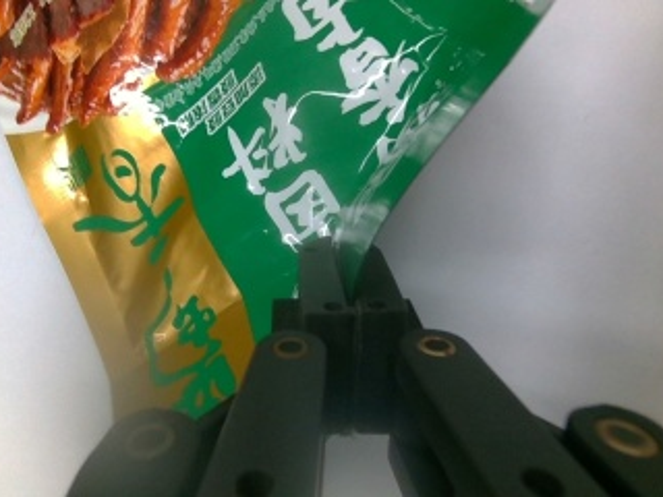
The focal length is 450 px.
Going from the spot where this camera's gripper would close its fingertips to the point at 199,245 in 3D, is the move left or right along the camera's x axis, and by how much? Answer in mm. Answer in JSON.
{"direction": "left", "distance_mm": 43}

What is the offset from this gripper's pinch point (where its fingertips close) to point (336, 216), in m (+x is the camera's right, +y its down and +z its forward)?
(0.001, -0.015, 0.013)

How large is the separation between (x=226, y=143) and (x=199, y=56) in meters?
0.035

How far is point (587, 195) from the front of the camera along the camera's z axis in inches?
5.15

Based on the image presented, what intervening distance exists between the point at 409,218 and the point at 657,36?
0.274 feet

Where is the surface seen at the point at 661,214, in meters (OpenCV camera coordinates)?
(0.088, -0.009, 0.128)

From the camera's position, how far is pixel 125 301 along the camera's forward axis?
149mm

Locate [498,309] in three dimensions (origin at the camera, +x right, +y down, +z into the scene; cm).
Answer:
(4.7, 1.7, 13.2)

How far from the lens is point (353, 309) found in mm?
83

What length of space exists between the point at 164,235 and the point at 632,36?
0.152m

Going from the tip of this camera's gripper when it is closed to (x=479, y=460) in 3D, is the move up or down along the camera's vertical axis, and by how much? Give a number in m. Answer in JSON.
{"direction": "down", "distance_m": 0.017}

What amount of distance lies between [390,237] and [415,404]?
0.077 m

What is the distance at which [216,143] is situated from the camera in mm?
144

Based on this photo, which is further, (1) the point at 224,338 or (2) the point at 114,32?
(2) the point at 114,32

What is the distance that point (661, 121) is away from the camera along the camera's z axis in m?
0.130

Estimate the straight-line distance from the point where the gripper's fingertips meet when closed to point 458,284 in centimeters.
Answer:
4.3

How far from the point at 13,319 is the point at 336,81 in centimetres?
14.4

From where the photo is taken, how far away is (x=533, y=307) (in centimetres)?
13.1

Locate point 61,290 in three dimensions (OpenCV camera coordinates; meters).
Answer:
(-0.098, 0.015, 0.155)

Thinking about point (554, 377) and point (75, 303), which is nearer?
point (554, 377)

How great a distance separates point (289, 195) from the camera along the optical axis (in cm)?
13.1

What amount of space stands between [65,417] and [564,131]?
0.186m

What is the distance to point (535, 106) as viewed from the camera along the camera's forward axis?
0.135 m

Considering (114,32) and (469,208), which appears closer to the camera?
(469,208)

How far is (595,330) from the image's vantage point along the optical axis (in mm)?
128
